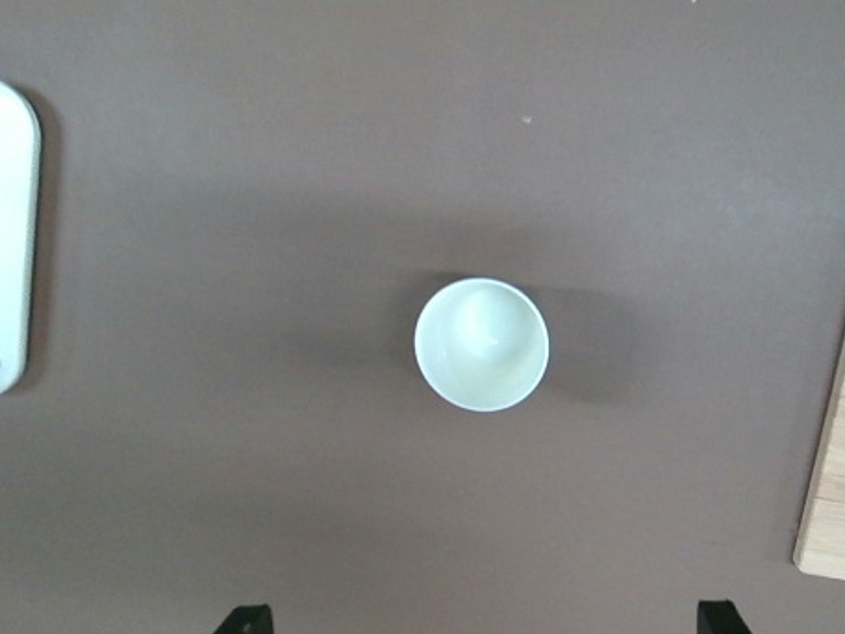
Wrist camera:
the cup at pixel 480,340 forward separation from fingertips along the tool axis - 317 millimeters
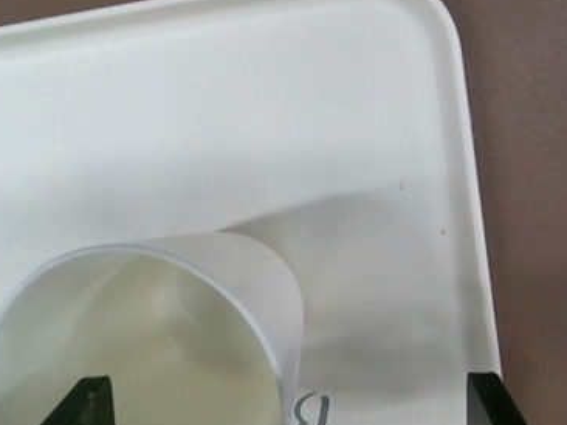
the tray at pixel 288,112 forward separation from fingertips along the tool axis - 60 millimeters
